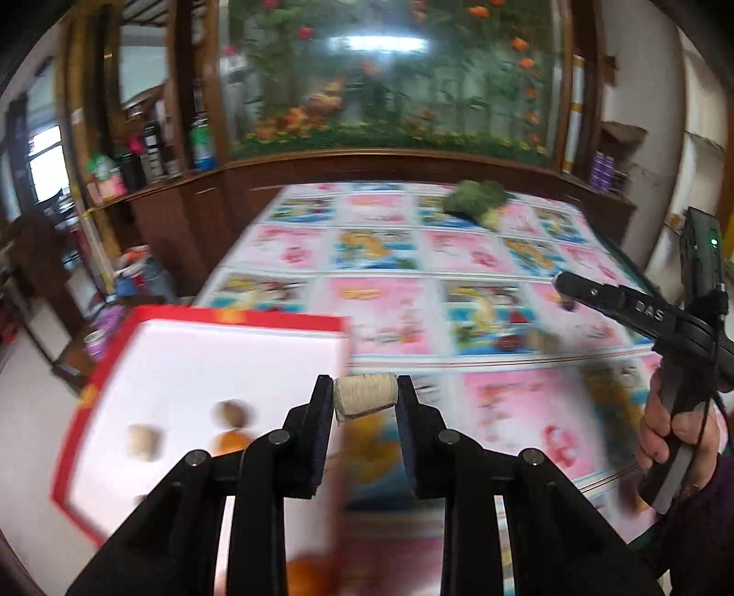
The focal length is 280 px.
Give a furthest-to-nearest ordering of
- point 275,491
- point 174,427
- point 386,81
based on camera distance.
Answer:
1. point 386,81
2. point 174,427
3. point 275,491

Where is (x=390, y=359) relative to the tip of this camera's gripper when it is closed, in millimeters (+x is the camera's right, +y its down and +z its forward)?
(25, 13, 139)

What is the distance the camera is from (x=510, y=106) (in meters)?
1.028

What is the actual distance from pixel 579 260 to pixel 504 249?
174 mm

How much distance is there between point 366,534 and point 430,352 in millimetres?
180

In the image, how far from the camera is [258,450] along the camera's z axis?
0.222 feet

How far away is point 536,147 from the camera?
3.671ft

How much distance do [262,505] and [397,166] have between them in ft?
4.502

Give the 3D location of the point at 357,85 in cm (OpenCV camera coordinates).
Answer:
(-3.2, -104.1, 100.3)

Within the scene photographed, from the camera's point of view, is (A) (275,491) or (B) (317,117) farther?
(B) (317,117)

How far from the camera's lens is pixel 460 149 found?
1177mm

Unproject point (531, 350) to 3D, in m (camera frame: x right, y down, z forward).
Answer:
(0.183, 0.044, 0.270)

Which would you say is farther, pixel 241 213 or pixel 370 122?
pixel 241 213

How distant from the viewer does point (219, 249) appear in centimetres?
142.7

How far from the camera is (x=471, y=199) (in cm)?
48.1

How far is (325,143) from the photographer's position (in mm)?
1188

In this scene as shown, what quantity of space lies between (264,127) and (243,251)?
1.127 m

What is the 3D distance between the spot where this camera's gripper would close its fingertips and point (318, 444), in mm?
54

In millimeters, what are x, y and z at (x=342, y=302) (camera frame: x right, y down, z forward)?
(-25, -8, 332)

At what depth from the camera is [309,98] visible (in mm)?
1032

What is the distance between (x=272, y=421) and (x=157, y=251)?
1.678 m

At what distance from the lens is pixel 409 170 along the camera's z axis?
121.6cm

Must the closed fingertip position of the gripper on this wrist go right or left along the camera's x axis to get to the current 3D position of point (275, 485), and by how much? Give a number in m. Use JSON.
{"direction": "left", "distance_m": 0.022}

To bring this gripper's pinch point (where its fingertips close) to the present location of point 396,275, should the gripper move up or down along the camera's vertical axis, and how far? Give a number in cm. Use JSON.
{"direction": "up", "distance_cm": 8.1}

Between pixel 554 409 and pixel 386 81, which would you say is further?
pixel 386 81

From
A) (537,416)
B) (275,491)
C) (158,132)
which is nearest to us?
(275,491)

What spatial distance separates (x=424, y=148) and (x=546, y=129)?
732 millimetres
